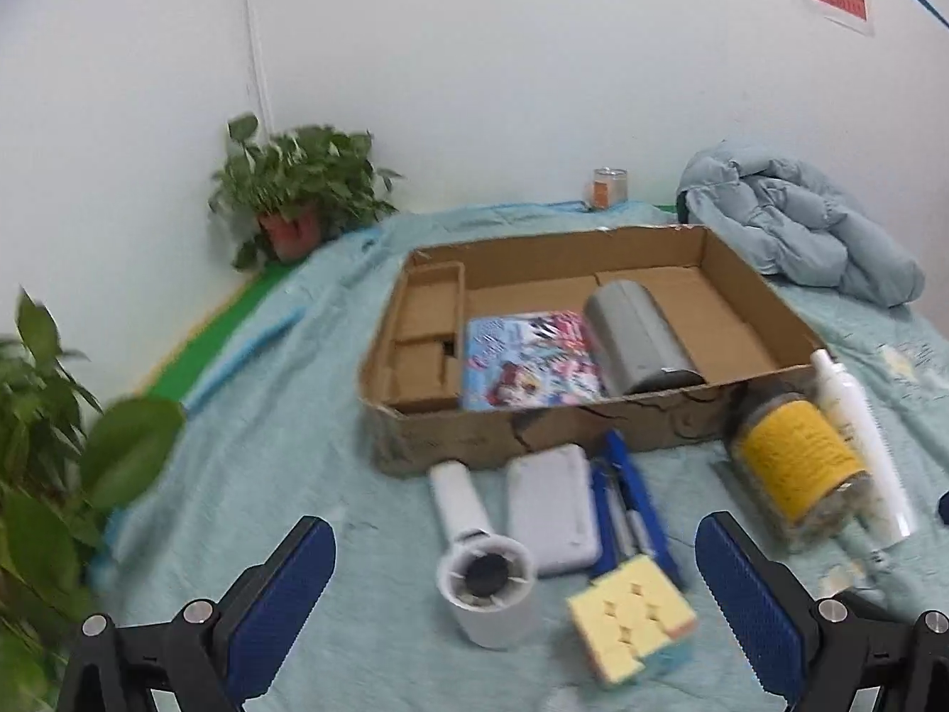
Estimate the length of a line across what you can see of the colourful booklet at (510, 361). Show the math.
Actual size ≈ 13.1 cm
Edge pixels: (463, 365), (591, 356)
Size in the image = √((591 − 463)² + (365 − 356)²) = 128 px
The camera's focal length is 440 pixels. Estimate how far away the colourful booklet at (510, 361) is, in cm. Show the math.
Depth = focal length × actual size ÷ size in the image = 440 × 13.1 ÷ 128 = 45.0 cm
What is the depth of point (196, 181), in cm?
62.9
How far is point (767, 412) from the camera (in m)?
0.322
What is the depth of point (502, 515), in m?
0.342
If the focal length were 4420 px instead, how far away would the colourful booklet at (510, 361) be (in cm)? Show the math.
Depth = focal length × actual size ÷ size in the image = 4420 × 13.1 ÷ 128 = 452.4 cm
